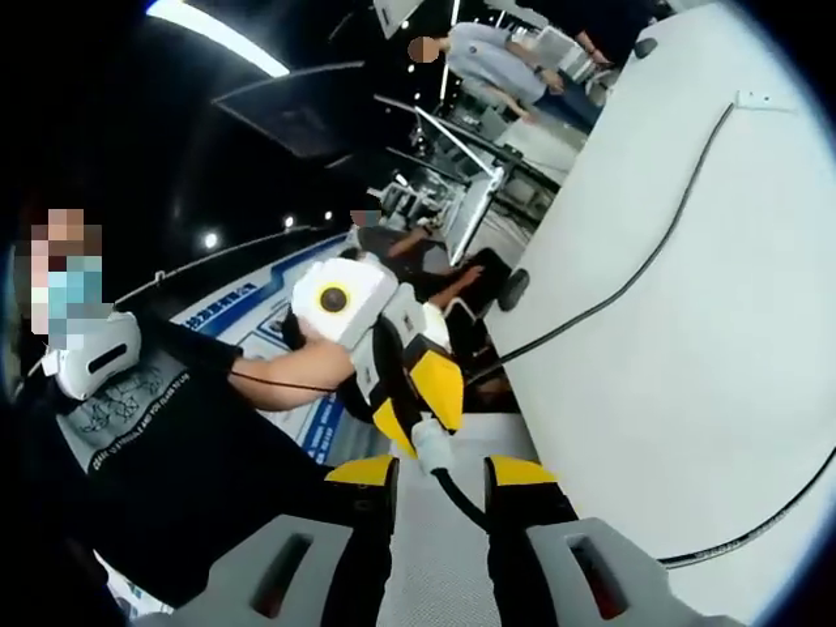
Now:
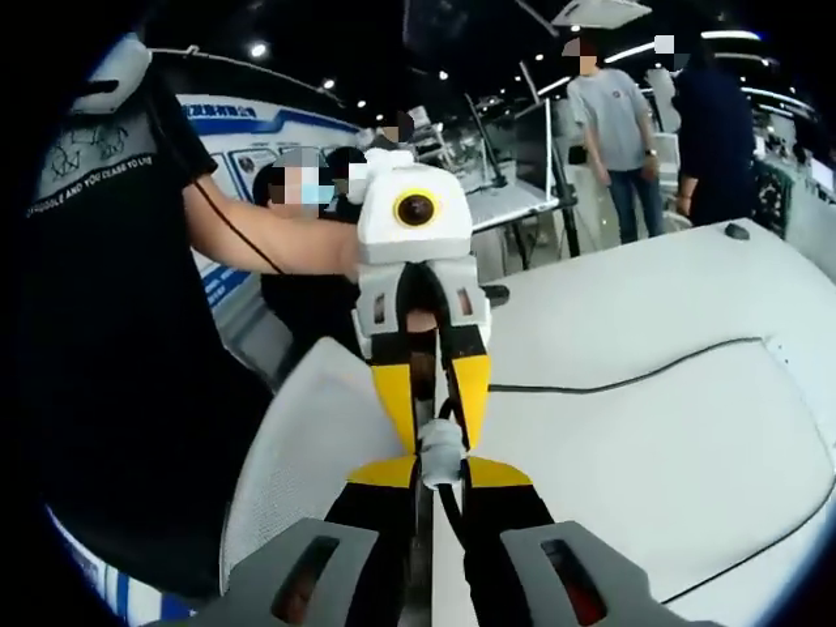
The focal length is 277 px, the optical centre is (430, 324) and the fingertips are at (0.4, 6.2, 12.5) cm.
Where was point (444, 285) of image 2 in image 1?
[395, 322]
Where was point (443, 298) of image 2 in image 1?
[396, 333]
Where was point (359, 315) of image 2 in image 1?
[360, 387]
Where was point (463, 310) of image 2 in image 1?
[408, 330]
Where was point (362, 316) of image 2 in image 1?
[361, 387]
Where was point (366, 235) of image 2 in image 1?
[330, 335]
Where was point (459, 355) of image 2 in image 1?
[413, 366]
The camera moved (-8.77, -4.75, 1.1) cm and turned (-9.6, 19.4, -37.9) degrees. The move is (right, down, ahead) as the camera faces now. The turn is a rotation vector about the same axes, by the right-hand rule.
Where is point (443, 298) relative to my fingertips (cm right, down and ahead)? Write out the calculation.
Match in image 1: (396, 333)
Lens distortion: small
With the camera's turn undone = (396, 333) rotated by (9.6, -19.4, 37.9) degrees = (316, 229)
Parallax in x = 316 - 443 = -127 px
Pixels from centre = 316 - 430 = -114 px
Depth = (focal length · move right - pixels from centre · move ahead) / parallax = (277 · (-8.77) - (-114) · 1.1) / (-127) = (-2429.29 - (-125.4)) / (-127) = -2303.89 / (-127) = 18.1 cm
Right of the camera = (x - centre x) · depth / focal length = (443 - 430) · 18.1 / 277 = 0.8 cm
Down from the camera = (y - centre y) · depth / focal length = (298 - 324) · 18.1 / 277 = -1.7 cm
From the fingertips = (right, down, depth) - fingertips = (0.8, -1.7, 18.1) - (0.4, 6.2, 12.5) = (0.4, -7.9, 5.6) cm
Between the fingers? no
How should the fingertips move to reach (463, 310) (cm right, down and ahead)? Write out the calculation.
Match in image 1: (408, 330)
Lens distortion: small
With the camera's turn undone = (408, 330) rotated by (9.6, -19.4, 37.9) degrees = (330, 236)
Parallax in x = 330 - 463 = -133 px
Pixels from centre = 330 - 430 = -100 px
Depth = (focal length · move right - pixels from centre · move ahead) / parallax = (277 · (-8.77) - (-100) · 1.1) / (-133) = (-2429.29 - (-110)) / (-133) = -2319.29 / (-133) = 17.4 cm
Right of the camera = (x - centre x) · depth / focal length = (463 - 430) · 17.4 / 277 = 2.1 cm
Down from the camera = (y - centre y) · depth / focal length = (310 - 324) · 17.4 / 277 = -0.9 cm
From the fingertips = (right, down, depth) - fingertips = (2.1, -0.9, 17.4) - (0.4, 6.2, 12.5) = (1.7, -7.1, 4.9) cm
Between the fingers? no
